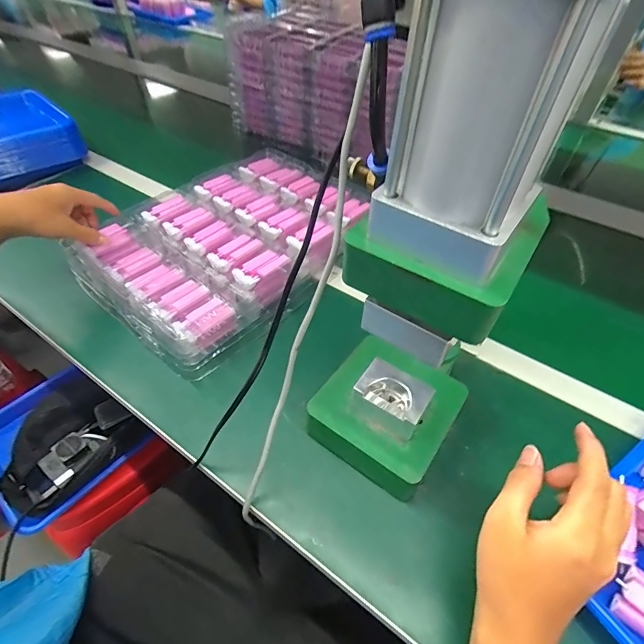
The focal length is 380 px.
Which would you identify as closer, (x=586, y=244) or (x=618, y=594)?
(x=618, y=594)

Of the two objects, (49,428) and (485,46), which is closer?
(485,46)

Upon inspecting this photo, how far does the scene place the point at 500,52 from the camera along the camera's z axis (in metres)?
0.14

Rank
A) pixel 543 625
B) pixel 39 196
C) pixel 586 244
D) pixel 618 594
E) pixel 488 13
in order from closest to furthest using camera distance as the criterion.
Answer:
pixel 488 13, pixel 543 625, pixel 618 594, pixel 39 196, pixel 586 244

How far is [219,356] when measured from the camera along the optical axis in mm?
461

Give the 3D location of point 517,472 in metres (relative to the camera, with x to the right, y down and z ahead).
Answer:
(0.148, 0.114, 0.290)

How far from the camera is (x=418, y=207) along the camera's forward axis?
0.656 feet

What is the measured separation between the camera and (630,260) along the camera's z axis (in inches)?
61.32

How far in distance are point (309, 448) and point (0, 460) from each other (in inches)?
23.26

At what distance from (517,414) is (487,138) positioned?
14.54 inches

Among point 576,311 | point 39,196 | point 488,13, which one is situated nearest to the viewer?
point 488,13

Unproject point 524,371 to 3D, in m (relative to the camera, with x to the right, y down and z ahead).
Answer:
(0.257, 0.062, 0.485)

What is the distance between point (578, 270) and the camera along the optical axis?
1.25m

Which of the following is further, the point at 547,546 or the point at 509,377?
the point at 509,377

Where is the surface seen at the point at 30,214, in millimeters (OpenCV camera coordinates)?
(-356, -132, 468)

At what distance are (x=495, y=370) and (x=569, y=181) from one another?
4.419 feet

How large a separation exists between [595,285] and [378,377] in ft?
5.63

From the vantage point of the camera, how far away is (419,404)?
35.4 cm

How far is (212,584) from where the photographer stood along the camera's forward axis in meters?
0.46

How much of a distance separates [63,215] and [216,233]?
0.19m

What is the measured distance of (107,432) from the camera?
0.65m

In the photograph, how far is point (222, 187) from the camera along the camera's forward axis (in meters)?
0.65

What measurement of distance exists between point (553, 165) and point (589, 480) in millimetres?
1186
